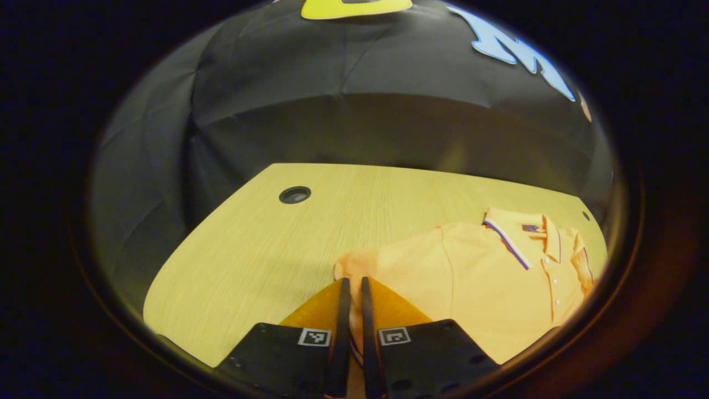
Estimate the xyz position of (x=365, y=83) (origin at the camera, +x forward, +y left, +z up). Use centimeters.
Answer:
(27.8, -2.0, 27.5)

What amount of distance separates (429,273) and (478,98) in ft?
1.25

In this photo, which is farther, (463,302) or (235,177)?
(235,177)

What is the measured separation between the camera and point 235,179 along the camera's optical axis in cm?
51.3

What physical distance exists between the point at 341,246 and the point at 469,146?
1.134 ft

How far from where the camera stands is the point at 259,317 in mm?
110

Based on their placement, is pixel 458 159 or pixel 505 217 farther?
pixel 458 159

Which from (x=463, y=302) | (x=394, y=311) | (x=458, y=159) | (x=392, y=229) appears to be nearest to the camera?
(x=394, y=311)

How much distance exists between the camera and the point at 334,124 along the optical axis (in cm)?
34.9

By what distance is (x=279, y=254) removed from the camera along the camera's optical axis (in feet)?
0.60

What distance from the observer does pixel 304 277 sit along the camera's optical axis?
0.521ft

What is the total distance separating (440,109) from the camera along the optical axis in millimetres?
276

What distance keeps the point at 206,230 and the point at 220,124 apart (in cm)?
44.0

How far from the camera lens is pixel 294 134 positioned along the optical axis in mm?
382

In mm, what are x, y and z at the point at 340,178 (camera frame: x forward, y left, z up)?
(341, 28, 57)

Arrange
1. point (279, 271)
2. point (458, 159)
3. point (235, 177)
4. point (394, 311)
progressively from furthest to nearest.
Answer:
point (235, 177) → point (458, 159) → point (279, 271) → point (394, 311)

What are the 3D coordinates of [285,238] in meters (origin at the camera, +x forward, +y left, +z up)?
(0.206, 0.087, -0.049)

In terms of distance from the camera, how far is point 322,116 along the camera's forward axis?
34.1 cm

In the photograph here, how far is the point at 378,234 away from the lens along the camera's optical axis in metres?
0.21

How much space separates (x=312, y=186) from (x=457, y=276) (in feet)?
0.91

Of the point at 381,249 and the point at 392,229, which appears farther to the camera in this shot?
the point at 392,229

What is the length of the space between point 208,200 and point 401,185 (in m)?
0.78

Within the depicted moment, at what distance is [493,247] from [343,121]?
1.225 feet
